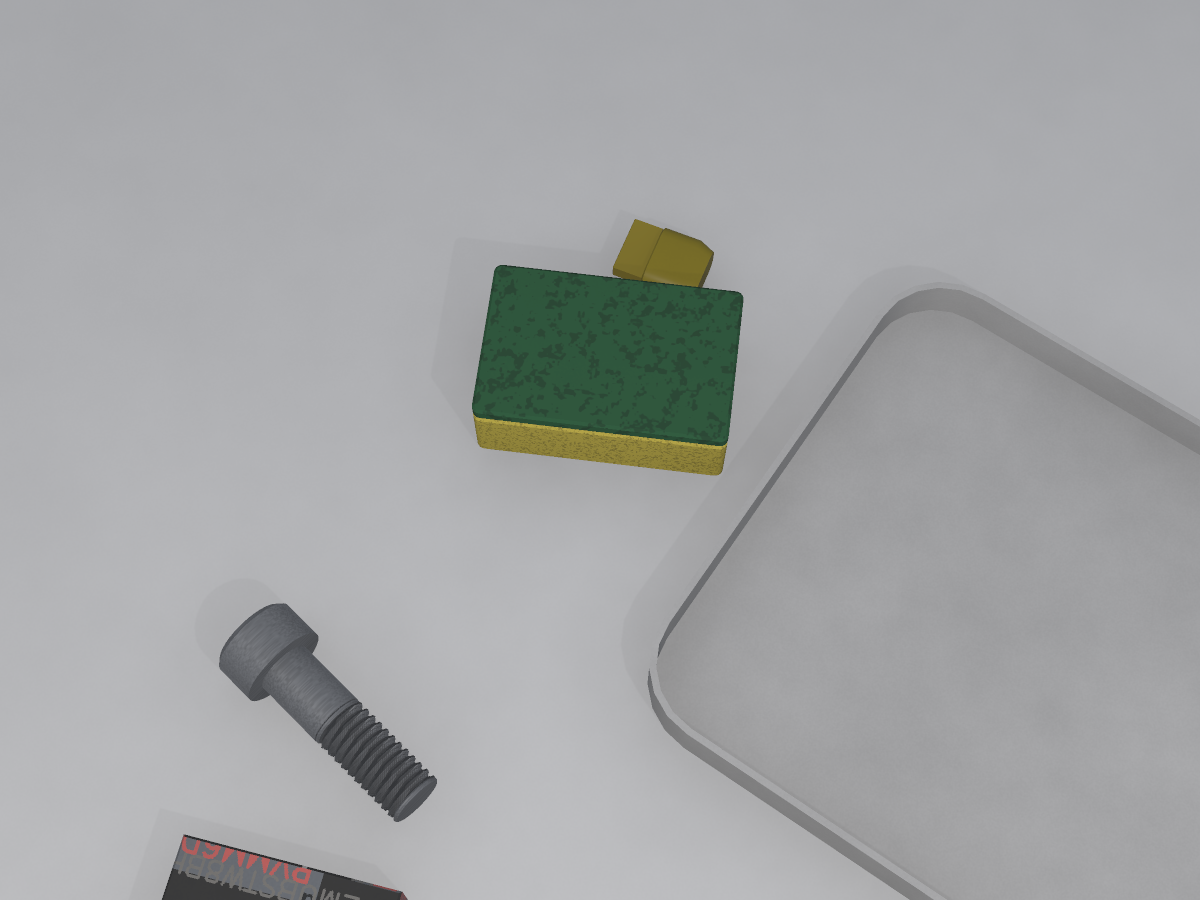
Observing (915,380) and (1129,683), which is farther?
(915,380)

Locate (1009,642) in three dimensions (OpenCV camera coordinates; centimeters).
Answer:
(14.2, 6.7, 62.5)

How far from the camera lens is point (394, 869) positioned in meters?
0.60

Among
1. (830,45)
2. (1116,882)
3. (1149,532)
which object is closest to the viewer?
(1116,882)

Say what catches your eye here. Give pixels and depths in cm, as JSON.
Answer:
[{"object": "sponge", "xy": [607, 370], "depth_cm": 62.7}, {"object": "plug", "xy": [663, 256], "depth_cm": 66.6}]

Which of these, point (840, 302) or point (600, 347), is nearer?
point (600, 347)

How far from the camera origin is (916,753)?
0.61 m

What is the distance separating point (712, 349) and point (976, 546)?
117 millimetres

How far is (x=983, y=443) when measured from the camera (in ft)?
2.14

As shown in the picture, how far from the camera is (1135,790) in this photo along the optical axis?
1.987ft

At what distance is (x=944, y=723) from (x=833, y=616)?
0.171ft

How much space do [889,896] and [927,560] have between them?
0.384ft

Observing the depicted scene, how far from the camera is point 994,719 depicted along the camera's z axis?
0.61m

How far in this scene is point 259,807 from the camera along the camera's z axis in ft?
1.99

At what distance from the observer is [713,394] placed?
623 millimetres

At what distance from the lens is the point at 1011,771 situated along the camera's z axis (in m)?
0.61

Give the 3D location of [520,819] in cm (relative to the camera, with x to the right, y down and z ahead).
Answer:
(-2.7, 12.4, 60.5)

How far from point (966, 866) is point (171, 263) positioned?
14.22 inches
